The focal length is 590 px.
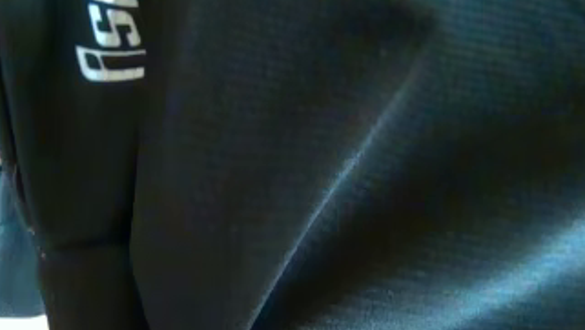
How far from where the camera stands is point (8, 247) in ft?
0.570

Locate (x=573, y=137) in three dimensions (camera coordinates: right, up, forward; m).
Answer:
(0.088, 0.008, 0.206)

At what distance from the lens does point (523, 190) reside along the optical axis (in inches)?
7.96

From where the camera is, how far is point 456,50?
0.183m

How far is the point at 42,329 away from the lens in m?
0.243

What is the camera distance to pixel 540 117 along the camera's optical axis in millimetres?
202

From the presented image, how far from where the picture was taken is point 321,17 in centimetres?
15.9

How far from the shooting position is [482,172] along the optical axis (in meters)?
0.200

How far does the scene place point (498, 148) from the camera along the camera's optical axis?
200 mm

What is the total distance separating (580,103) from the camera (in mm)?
205

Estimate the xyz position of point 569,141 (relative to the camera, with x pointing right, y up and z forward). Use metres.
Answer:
(0.087, 0.007, 0.206)
